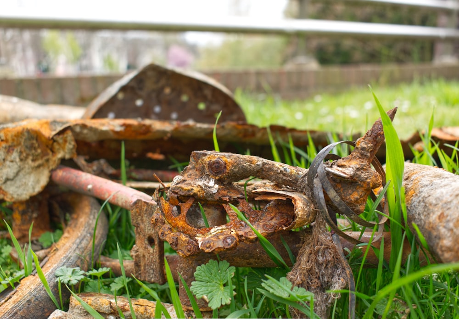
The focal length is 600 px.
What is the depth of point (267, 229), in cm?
52.2
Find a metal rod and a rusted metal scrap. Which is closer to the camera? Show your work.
Metal rod: at (98, 187), depth ≈ 67.6 cm
Rusted metal scrap: at (274, 216), depth ≈ 53.2 cm
Compare the depths: 53.2 < 67.6
Closer to the camera: rusted metal scrap
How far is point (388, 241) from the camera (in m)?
0.569
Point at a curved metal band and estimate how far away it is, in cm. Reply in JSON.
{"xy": [333, 196], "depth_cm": 51.6}
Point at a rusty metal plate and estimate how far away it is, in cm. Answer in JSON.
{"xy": [165, 97], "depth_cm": 98.7}
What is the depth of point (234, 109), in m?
0.995
